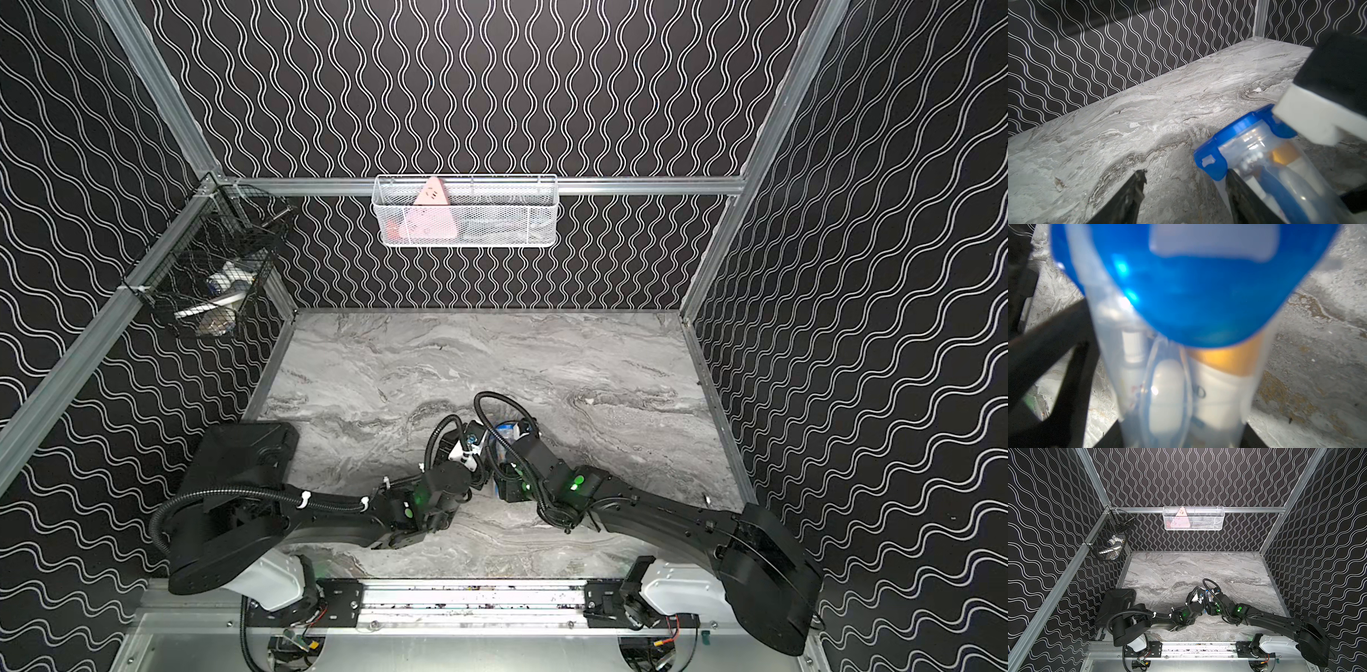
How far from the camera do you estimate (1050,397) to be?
261mm

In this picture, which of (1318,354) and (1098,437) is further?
(1098,437)

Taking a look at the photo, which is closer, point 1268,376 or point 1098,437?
point 1268,376

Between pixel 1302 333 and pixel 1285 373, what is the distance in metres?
0.04

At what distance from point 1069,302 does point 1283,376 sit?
403mm

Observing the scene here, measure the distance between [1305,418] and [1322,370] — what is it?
0.156ft

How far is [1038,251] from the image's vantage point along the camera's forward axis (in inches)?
14.38

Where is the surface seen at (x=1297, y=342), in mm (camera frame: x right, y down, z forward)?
(124, 9, 134)

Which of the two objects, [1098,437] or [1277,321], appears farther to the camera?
[1098,437]

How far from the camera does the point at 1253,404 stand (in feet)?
0.46

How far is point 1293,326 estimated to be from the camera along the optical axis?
0.14 m

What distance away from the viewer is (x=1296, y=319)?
13.7 centimetres

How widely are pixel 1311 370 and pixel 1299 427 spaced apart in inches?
2.12

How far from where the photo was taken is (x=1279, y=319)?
0.468ft

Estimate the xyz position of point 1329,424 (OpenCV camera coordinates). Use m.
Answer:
(0.138, 0.079, 0.117)

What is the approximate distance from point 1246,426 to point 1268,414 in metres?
0.09

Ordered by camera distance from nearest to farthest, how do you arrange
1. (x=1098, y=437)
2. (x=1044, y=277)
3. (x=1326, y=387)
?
(x=1326, y=387), (x=1098, y=437), (x=1044, y=277)

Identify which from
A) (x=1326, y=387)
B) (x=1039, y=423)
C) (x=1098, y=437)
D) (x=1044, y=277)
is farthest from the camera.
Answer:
(x=1044, y=277)

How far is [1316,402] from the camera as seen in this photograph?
12.3cm

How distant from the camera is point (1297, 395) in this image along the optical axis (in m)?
0.13

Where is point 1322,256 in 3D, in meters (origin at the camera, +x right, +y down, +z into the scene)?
(0.166, -0.085, 0.148)

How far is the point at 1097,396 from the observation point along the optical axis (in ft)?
0.70

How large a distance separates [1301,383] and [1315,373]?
16mm
